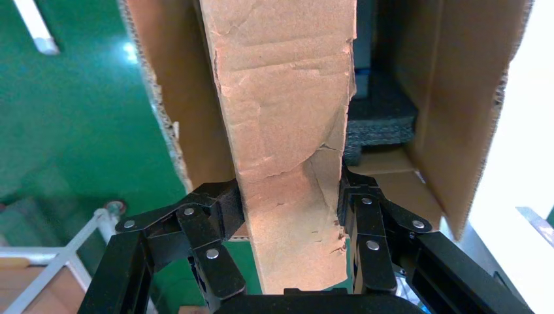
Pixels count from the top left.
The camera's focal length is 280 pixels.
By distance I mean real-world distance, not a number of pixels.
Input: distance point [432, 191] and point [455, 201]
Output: 5.1 centimetres
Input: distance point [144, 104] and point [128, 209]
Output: 40.0 centimetres
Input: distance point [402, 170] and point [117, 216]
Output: 85.7 centimetres
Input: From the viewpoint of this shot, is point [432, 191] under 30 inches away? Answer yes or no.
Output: Yes
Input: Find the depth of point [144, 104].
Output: 77.0 centimetres
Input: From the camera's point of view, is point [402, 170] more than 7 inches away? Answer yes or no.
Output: Yes
